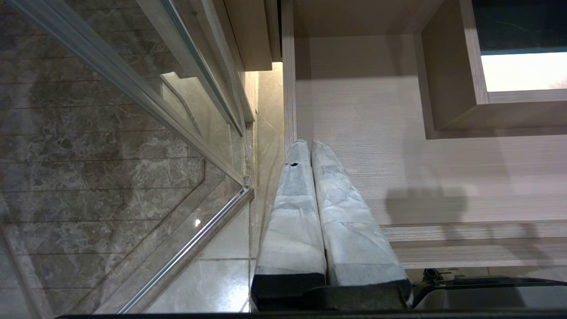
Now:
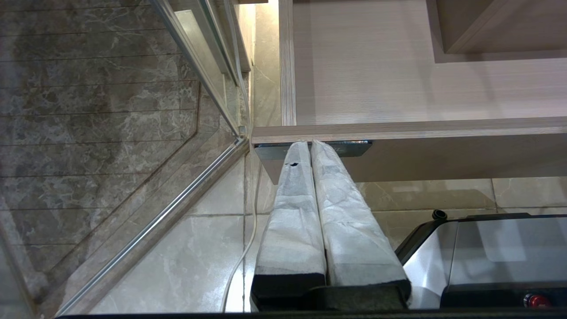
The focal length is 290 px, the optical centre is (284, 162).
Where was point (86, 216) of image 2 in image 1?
[101, 261]
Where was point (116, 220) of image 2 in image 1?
[129, 264]
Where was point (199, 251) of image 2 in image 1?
[207, 294]
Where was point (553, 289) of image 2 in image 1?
out of view
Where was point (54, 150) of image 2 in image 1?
[69, 196]
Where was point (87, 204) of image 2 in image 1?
[102, 249]
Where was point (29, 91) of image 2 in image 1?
[44, 138]
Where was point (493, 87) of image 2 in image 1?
[479, 162]
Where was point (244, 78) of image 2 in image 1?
[248, 128]
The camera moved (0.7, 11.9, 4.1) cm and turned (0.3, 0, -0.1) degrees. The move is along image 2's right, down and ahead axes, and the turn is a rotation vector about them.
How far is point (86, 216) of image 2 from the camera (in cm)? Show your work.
Match in image 1: (101, 261)
Lens distortion: small
With the camera's turn undone = (101, 261) rotated by (-0.3, 0, 0.1) degrees = (100, 262)
Shift in y = 262 − 216 = 46 px
Pixels from centre = 262 − 162 = 100 px
Depth = (focal length × move down − pixels from centre × move ahead) ÷ shift = (290 × 11.9 − 100 × 4.1) ÷ 46 = (3451 − 410) ÷ 46 = 3041 ÷ 46 = 66.1 cm
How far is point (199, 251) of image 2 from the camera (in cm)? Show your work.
Match in image 1: (207, 294)
Lens distortion: small
With the camera's turn undone = (207, 294) rotated by (-0.3, 0, 0.1) degrees = (207, 296)
Shift in y = 296 − 251 = 45 px
Pixels from centre = 296 − 162 = 134 px
Depth = (focal length × move down − pixels from centre × move ahead) ÷ shift = (290 × 11.9 − 134 × 4.1) ÷ 45 = (3451 − 549.4) ÷ 45 = 2901.6 ÷ 45 = 64.5 cm
